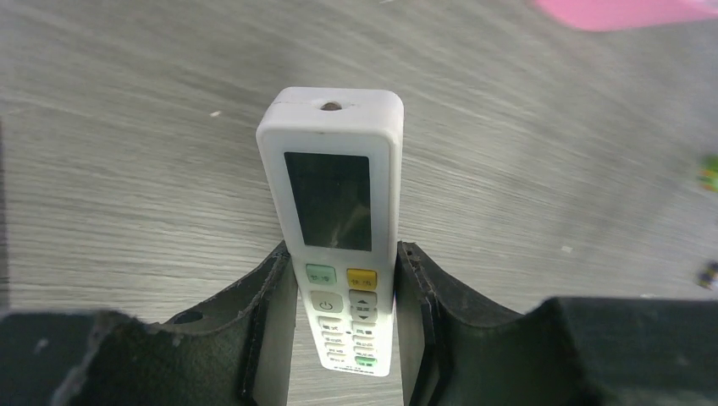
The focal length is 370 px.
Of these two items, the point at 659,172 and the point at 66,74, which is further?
the point at 659,172

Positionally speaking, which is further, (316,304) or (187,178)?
(187,178)

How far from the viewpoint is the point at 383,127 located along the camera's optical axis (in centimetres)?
8.6

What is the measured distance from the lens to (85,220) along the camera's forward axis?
158mm

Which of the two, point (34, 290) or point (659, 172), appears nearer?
point (34, 290)

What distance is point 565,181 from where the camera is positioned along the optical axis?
11.29 inches

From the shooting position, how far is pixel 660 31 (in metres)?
0.259

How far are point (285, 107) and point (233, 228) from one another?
0.114m

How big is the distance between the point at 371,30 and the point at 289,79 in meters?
0.046

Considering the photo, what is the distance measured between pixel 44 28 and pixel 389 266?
146 millimetres

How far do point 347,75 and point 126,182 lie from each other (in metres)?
0.111

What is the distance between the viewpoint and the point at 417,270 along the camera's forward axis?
0.108 m

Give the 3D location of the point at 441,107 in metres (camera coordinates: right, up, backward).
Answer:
(0.047, 0.055, -0.209)

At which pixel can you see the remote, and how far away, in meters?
[330, 181], 0.097 meters

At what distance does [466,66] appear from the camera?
20.4 cm

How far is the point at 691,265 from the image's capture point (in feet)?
1.558

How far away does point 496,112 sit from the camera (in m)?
0.227

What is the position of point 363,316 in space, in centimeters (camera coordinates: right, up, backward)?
(0.2, -4.5, -14.6)
